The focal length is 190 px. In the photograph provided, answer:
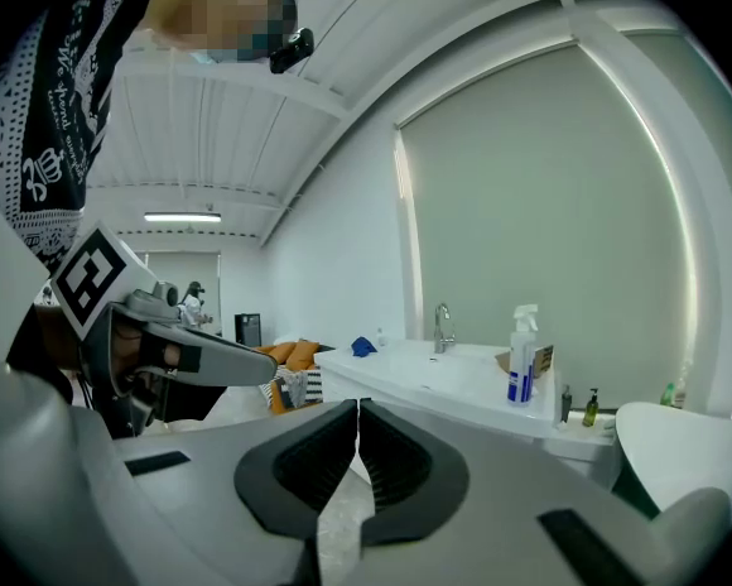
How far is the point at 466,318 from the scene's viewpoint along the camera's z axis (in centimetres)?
103.4

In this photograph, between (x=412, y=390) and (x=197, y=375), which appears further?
(x=412, y=390)

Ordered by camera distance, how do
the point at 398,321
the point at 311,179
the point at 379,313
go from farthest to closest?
the point at 311,179 > the point at 379,313 > the point at 398,321

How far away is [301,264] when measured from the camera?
2444 mm

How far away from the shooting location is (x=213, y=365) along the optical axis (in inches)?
4.37

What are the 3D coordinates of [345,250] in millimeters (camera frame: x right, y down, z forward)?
(-185, -381, 1668)

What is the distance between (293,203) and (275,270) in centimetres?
132.4

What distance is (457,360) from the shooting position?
78.0 centimetres

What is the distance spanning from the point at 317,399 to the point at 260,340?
8.789 ft

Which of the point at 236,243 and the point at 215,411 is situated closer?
the point at 215,411

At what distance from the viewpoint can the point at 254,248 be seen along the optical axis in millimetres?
4054

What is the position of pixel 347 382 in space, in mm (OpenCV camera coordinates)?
(-82, 407, 803)

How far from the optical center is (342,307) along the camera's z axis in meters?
1.675

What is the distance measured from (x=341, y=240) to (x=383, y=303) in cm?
78.1

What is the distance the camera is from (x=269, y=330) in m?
3.634

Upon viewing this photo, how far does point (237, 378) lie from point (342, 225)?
1742mm

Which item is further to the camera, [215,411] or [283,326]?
[283,326]

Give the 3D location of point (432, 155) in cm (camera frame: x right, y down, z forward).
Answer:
(48.4, -100.2, 118.9)

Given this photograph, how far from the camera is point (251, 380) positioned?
5.22 inches

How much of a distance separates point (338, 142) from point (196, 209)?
9.071ft

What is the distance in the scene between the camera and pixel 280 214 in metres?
3.019

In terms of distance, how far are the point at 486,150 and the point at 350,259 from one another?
4.138 ft

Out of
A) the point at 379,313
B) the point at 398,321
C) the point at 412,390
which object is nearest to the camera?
the point at 412,390
